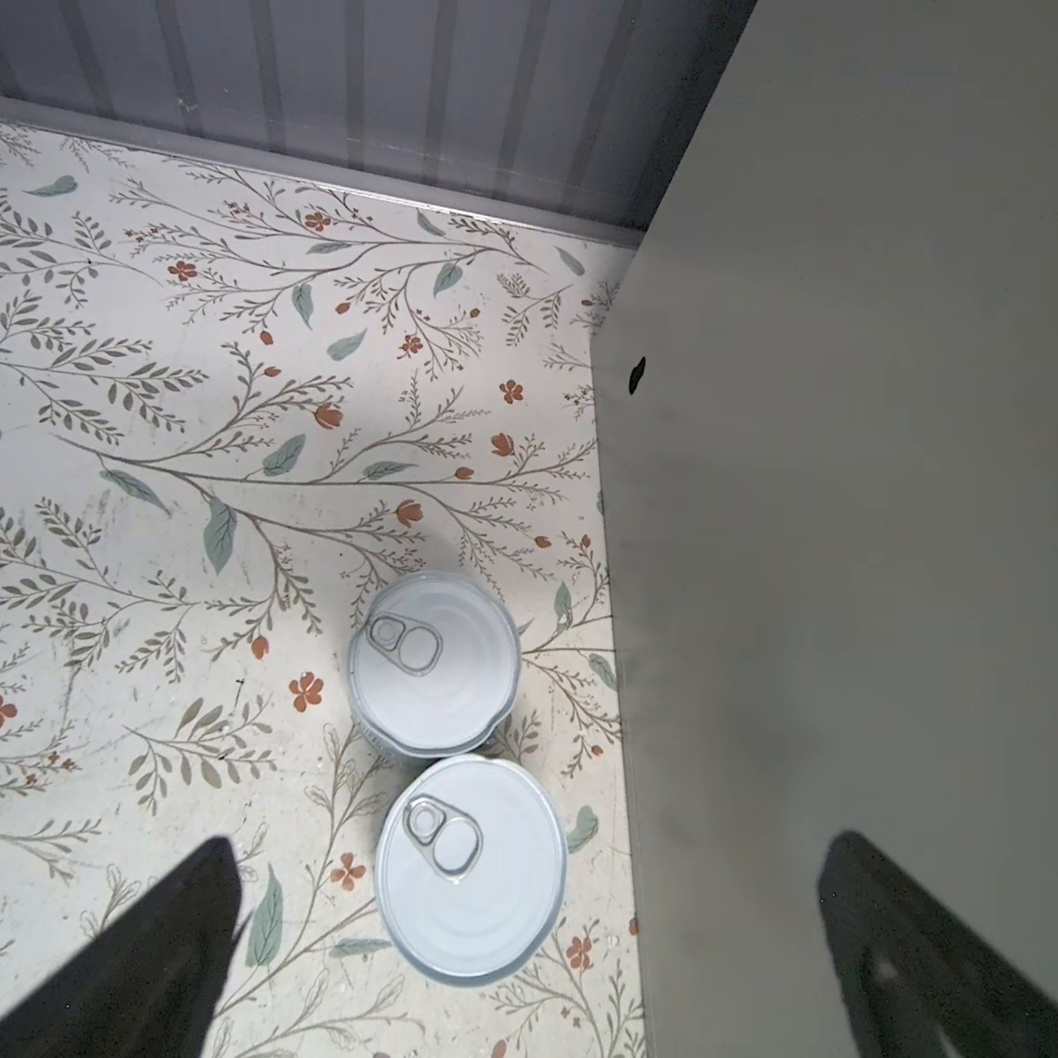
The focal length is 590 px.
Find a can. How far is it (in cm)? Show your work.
Location: (473, 839)
Edges: (376, 858), (564, 883)
Apparent size = √((564 − 376)² + (883 − 858)²) = 190 px
Actual size ≈ 7.3 cm
Depth = focal length × actual size ÷ apparent size = 590 × 7.3 ÷ 190 = 22.7 cm
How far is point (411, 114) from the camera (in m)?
0.43
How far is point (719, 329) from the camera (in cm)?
25.7
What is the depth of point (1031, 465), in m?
0.13
